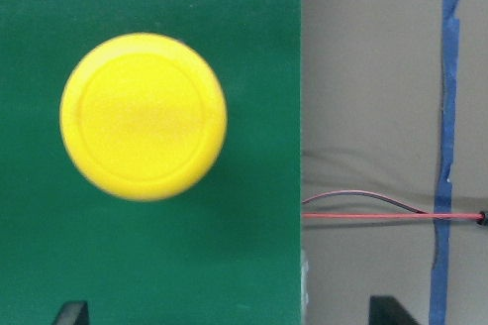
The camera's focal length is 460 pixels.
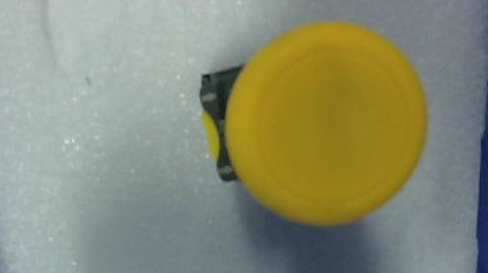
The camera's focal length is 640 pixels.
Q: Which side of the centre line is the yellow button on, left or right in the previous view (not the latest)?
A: left
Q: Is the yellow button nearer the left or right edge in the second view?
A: right
